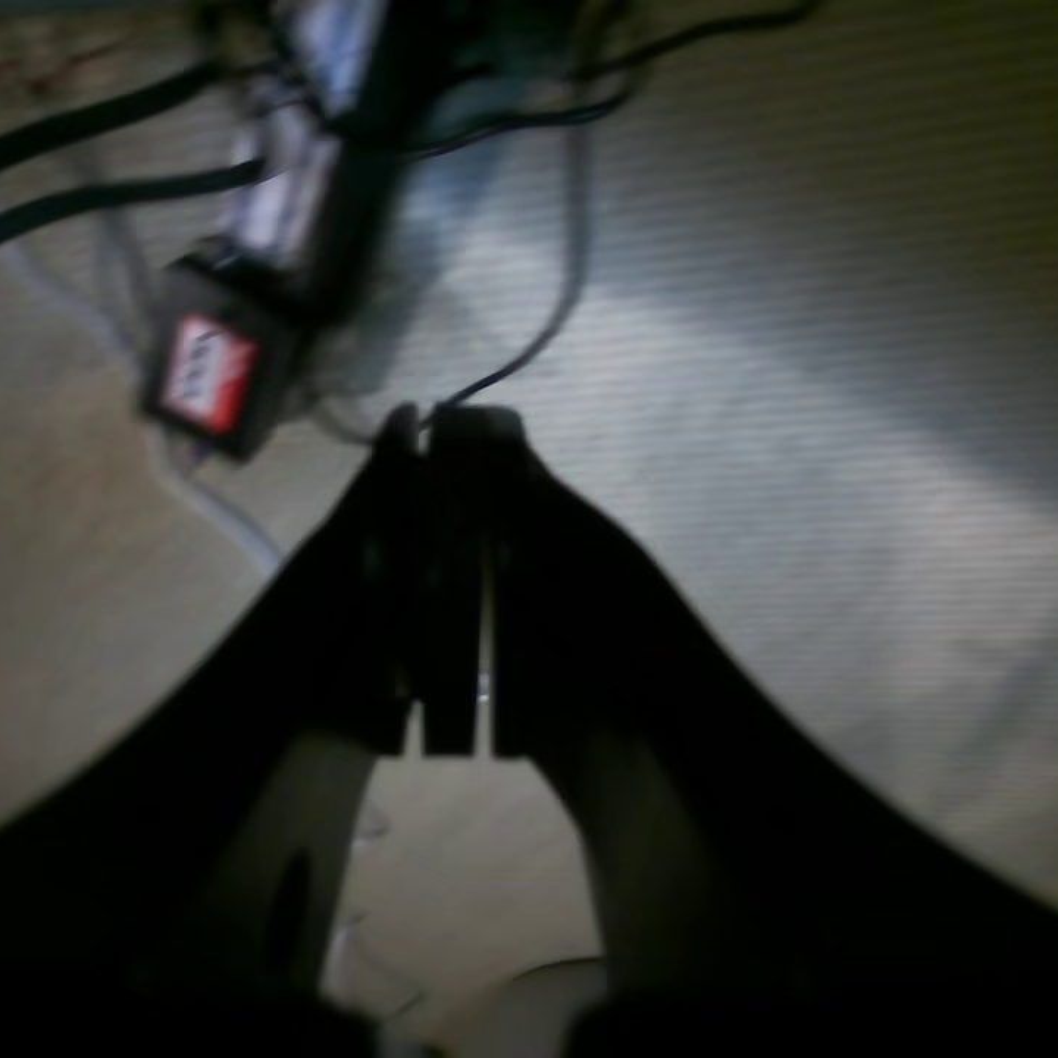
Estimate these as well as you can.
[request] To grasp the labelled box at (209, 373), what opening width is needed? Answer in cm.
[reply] roughly 8.9 centimeters
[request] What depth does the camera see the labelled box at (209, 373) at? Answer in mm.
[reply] roughly 532 millimeters
